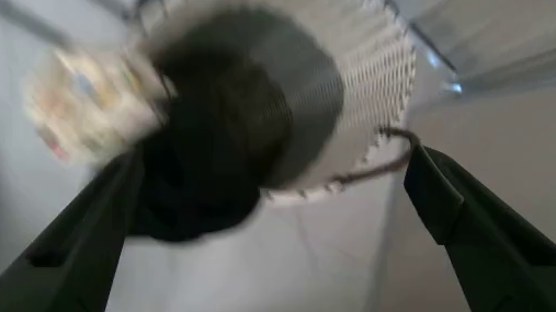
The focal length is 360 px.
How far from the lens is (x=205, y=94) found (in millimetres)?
824

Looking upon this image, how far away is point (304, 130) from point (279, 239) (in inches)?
12.86

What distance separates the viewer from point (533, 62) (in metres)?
1.361

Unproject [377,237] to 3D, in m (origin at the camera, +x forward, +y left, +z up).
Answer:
(1.158, -0.315, -0.261)

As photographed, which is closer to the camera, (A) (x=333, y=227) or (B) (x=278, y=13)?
(B) (x=278, y=13)

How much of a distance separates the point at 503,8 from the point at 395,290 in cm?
100.2

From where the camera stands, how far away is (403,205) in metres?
1.180

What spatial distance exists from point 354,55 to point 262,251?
1.706ft

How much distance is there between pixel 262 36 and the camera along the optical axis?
2.356 ft

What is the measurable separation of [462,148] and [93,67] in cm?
111.7

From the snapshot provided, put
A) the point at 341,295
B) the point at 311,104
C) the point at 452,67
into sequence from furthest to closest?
the point at 452,67, the point at 341,295, the point at 311,104

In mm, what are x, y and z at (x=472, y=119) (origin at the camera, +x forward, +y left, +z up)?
(1183, -614, 115)

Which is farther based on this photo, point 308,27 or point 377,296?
point 377,296

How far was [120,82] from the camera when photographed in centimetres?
31.3

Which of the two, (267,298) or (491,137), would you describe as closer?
(267,298)

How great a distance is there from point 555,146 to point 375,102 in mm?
638

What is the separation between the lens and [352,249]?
108.4cm

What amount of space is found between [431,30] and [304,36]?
3.015ft

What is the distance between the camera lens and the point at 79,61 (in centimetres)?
29.4

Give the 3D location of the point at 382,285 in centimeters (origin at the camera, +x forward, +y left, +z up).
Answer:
(108.0, -30.9, -38.9)

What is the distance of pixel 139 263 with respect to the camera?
2.400ft

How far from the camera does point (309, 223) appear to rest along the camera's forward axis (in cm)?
100.8

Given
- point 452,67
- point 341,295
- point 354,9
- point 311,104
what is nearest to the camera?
point 354,9
